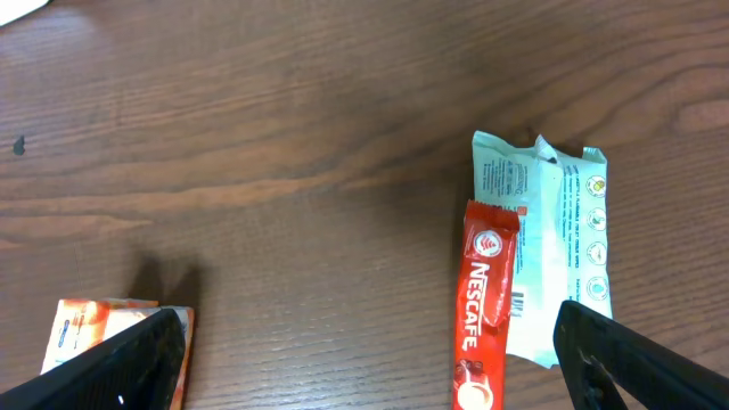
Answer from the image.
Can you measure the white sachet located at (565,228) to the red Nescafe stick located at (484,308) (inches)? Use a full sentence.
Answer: A string stretched from the white sachet located at (565,228) to the red Nescafe stick located at (484,308) would measure 2.5 inches.
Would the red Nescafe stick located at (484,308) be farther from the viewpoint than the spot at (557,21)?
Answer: no
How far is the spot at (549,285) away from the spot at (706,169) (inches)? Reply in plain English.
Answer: Straight-line distance, the spot at (549,285) to the spot at (706,169): 5.2 inches.
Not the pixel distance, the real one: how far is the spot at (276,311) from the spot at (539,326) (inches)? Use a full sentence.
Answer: Between the spot at (276,311) and the spot at (539,326), the distance is 6.2 inches.
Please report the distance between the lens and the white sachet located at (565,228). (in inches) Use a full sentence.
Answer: The white sachet located at (565,228) has a depth from the camera of 8.1 inches.
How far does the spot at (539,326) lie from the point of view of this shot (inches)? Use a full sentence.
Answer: The depth at the spot at (539,326) is 7.9 inches.
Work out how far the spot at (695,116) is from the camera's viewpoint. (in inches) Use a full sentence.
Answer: The camera sees the spot at (695,116) at a depth of 9.3 inches.
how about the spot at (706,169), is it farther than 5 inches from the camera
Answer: yes
